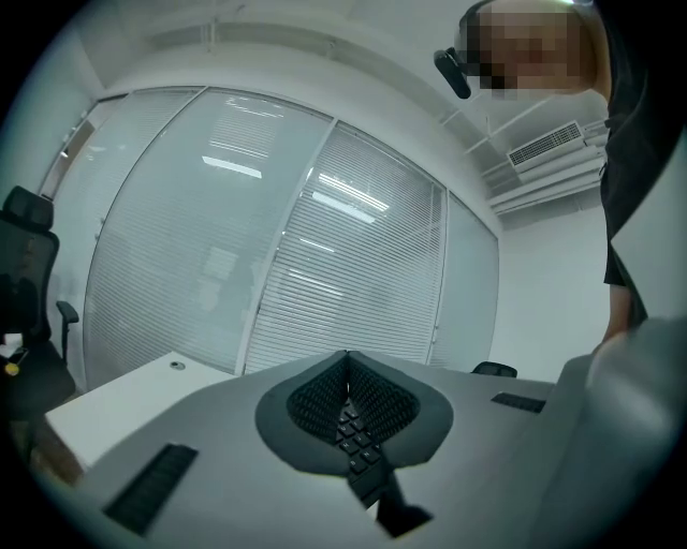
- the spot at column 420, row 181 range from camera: 1.07 m
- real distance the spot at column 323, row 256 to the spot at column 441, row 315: 0.87 m
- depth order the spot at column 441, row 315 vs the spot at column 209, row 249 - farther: the spot at column 441, row 315
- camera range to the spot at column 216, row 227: 0.60 m
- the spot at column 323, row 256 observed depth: 0.77 m
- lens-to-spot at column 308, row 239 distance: 0.75 m
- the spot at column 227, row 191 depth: 0.62 m
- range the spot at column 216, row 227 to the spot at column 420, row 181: 1.34 m
